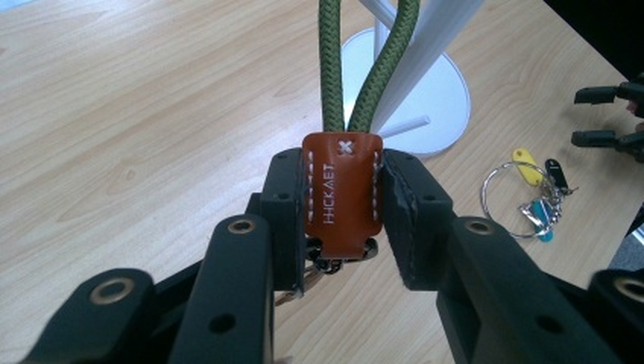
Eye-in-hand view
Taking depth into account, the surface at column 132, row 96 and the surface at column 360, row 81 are 23 centimeters apart.
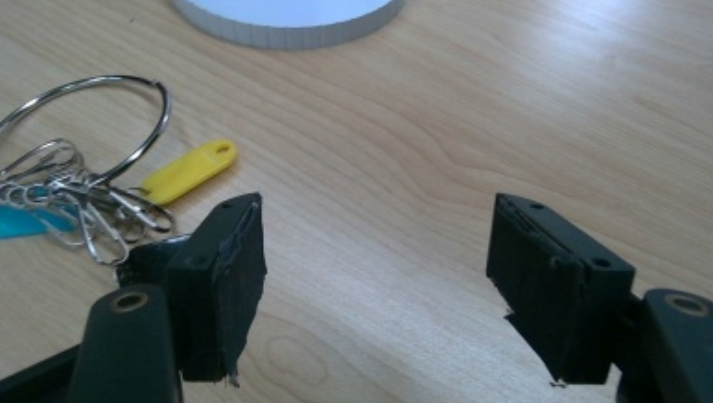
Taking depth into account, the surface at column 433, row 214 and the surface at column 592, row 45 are 18 centimeters apart.
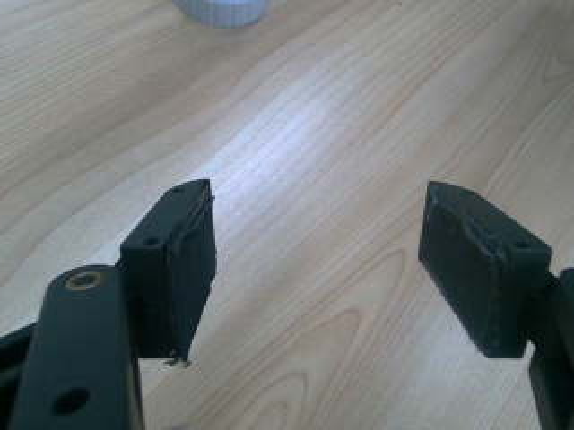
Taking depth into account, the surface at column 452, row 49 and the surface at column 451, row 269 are 22 centimeters apart.
